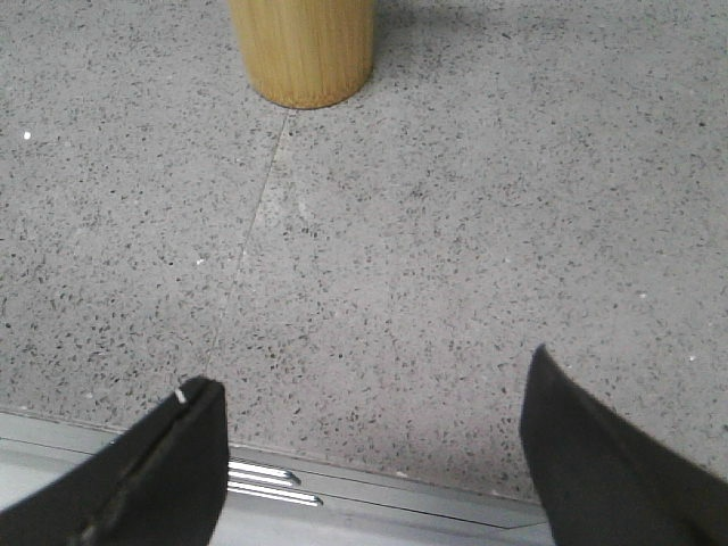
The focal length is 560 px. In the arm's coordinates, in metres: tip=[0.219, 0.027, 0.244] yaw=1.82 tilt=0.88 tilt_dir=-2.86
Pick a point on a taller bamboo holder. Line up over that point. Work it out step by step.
Taller bamboo holder: pixel (307, 48)
Going straight down, the gripper lands at: (388, 498)
Gap right in the image ≈ -0.032 m
Gap up in the image ≈ 0.214 m
Image right, in the arm's axes = (cos(yaw), sin(yaw)) = (cos(1.82), sin(1.82)) = (-0.247, 0.969)
Image up, in the arm's axes = (-sin(yaw), cos(yaw)) = (-0.969, -0.247)
Move = gap right * image right + gap up * image up = -0.032 * (-0.247, 0.969) + 0.214 * (-0.969, -0.247) = (-0.199, -0.084) m
New position = tip + move = (0.219, 0.027) + (-0.199, -0.084) = (0.020, -0.057) m
Length of the move = sqrt((-0.199)^2 + (-0.084)^2) = 0.216 m
Lined up before moving (within 0.02 m)? 0.216 >= 0.02, so no
